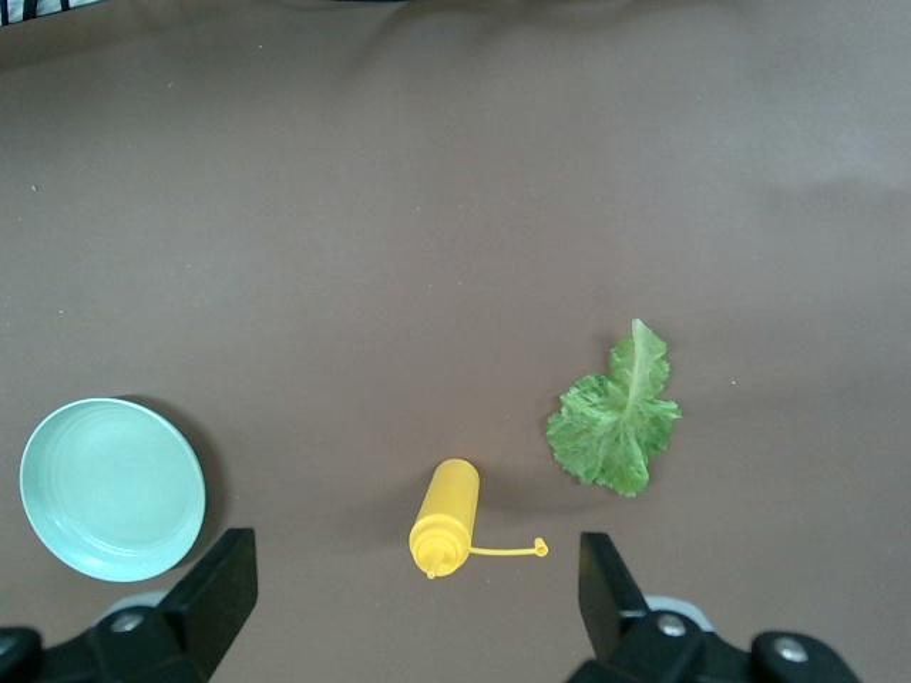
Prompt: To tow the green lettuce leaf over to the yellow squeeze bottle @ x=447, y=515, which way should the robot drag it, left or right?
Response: left

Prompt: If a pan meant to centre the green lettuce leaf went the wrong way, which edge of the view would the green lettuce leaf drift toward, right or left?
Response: right

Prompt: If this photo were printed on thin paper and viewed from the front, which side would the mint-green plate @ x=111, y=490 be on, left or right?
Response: left

